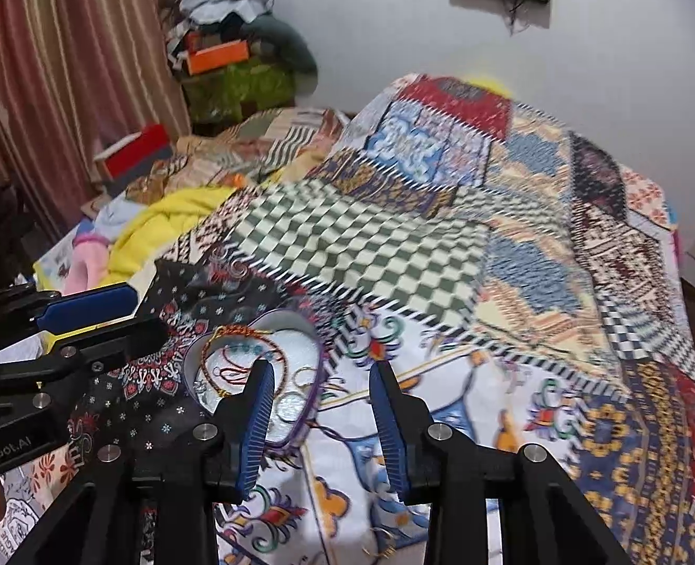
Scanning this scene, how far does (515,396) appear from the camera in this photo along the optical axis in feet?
0.640

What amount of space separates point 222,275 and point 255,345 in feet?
0.299

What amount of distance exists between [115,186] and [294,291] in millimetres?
1024

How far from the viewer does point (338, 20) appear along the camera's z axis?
1177 millimetres

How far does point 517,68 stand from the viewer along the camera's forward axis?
978mm

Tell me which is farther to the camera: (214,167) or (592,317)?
(214,167)

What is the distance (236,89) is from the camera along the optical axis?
1.249 meters

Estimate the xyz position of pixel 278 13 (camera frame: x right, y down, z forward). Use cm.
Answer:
(-31.6, -141.2, 123.9)

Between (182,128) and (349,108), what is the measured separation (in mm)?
919

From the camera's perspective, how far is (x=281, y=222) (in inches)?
13.01

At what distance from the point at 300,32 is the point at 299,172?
4.299ft

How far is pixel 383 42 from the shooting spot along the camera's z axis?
1.185 metres

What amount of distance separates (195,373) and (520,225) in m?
0.393

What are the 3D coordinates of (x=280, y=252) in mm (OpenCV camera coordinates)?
(-65, -30, 311)

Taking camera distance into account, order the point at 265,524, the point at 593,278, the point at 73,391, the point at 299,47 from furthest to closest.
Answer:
the point at 299,47
the point at 593,278
the point at 265,524
the point at 73,391

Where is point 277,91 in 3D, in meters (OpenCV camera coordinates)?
(-0.343, -0.998, 1.449)

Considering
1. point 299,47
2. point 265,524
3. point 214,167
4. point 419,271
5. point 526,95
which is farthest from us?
point 299,47

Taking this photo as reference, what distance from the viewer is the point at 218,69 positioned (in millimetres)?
1171

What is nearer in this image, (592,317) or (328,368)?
(328,368)

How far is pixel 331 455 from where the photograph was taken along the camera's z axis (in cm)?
19.4

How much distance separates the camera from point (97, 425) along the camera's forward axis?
188mm

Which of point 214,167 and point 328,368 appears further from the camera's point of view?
point 214,167

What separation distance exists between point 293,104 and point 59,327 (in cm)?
187.0
